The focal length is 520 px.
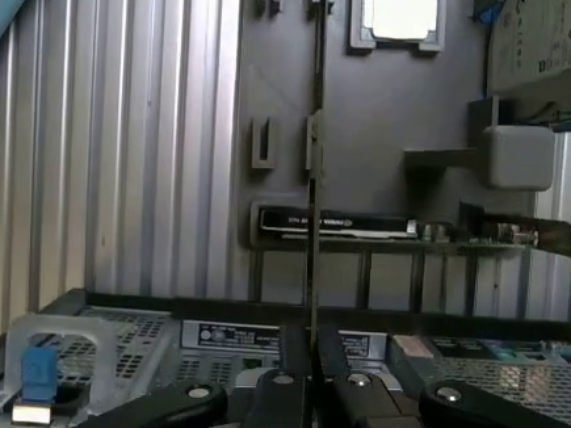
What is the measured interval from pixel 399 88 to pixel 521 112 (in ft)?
0.272

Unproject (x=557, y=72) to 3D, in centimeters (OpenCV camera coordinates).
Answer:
(14.9, -7.7, 28.3)

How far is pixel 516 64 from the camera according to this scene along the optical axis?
12.72 inches

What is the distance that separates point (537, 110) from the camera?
11.89 inches

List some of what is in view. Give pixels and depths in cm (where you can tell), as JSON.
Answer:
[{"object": "green expansion card", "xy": [425, 227], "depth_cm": 30.9}, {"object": "processor chip", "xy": [402, 5], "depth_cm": 34.5}, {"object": "ram", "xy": [313, 252]}, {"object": "holder", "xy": [372, 134], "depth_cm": 36.6}]

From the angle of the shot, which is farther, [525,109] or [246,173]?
[246,173]

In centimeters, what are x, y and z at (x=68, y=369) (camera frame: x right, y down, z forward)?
(-10.8, 7.8, 25.6)

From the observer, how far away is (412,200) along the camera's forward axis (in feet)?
1.221

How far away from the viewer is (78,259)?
1.195 ft

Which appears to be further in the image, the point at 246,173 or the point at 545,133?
the point at 246,173

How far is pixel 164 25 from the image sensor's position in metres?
0.357

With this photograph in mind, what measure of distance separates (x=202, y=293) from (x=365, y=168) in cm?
14.6

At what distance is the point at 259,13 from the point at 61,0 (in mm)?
141

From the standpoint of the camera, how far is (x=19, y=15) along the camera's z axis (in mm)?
350

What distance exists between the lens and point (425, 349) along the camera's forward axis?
0.344 meters

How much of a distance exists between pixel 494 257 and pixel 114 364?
279mm

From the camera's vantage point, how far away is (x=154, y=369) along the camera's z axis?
11.24 inches

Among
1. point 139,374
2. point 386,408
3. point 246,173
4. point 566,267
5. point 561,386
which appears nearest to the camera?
point 386,408
